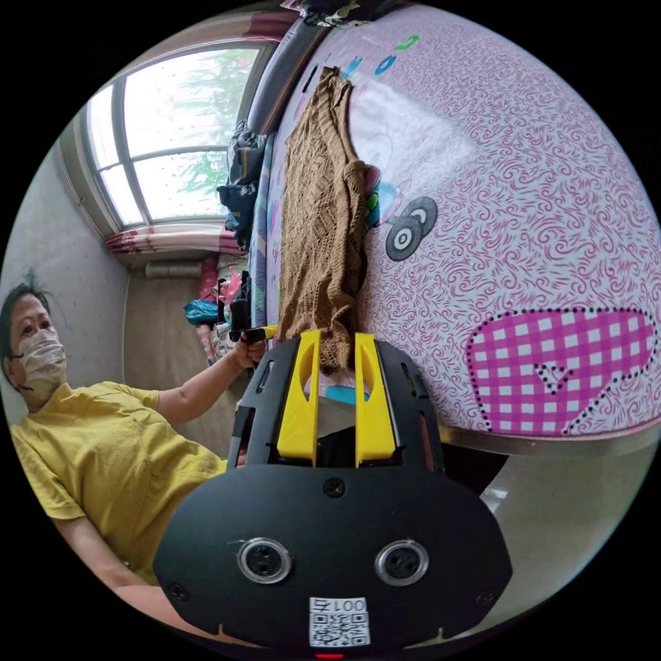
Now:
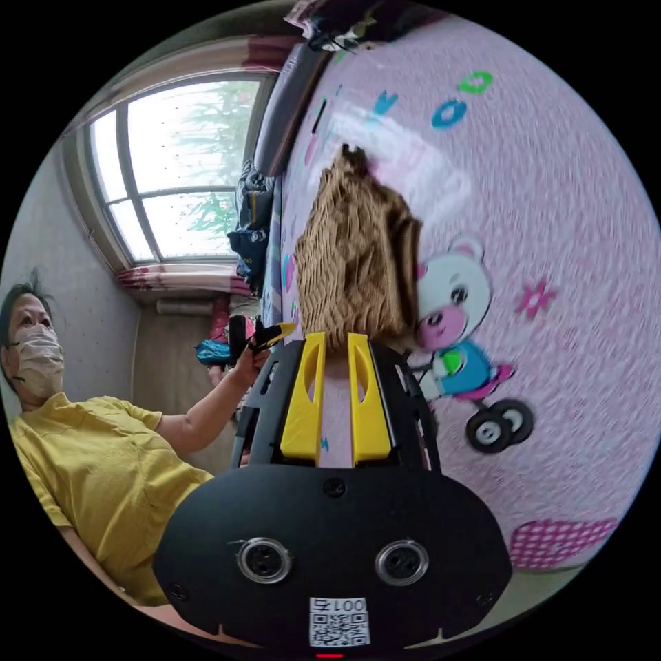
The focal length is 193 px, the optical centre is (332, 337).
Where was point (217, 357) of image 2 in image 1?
[205, 316]
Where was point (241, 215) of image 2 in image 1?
[231, 171]
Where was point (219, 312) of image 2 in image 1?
[208, 272]
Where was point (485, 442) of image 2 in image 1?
[400, 248]
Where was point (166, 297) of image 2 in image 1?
[155, 259]
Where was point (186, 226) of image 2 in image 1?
[177, 188]
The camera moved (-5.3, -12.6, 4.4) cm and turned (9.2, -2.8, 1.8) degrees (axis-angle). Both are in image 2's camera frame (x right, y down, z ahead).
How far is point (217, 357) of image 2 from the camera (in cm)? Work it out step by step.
Match in image 1: (205, 316)
Lens distortion: too large to triangulate
Depth by eye ≈ 248.8 cm
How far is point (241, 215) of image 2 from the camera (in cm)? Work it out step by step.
Match in image 1: (231, 171)
Lens distortion: too large to triangulate
Depth by eye ≈ 119.7 cm
